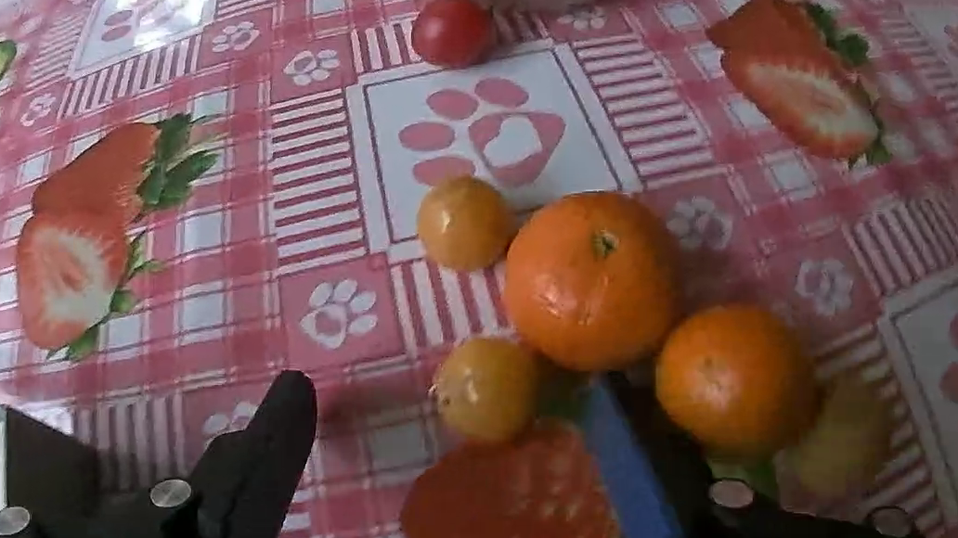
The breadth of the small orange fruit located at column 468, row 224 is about 2 cm.
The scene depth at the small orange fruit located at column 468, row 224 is 13 cm.
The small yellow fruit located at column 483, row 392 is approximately 2 cm in width.
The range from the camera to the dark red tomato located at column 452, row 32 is 17 cm.
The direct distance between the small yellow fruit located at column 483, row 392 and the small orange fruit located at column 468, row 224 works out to 4 cm.
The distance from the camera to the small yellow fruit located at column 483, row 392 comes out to 11 cm.
